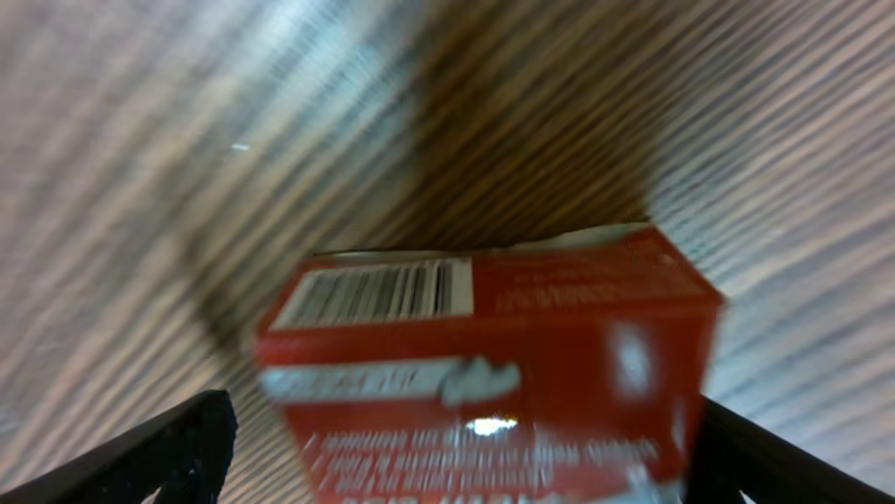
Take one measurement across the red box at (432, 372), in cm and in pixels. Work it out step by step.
Real span ≈ 6.7 cm
Edges: (261, 379), (706, 361)
Apparent span = √((706 - 261)² + (379 - 361)²) = 445 px
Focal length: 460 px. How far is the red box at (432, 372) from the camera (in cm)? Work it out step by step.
Depth = focal length · real span / apparent span = 460 · 6.7 / 445 = 6.9 cm
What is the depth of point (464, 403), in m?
0.069
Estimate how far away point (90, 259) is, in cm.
9.4
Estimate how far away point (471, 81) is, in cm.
7.7
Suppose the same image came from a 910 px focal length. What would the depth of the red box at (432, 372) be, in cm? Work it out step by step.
Depth = focal length · real span / apparent span = 910 · 6.7 / 445 = 13.7 cm
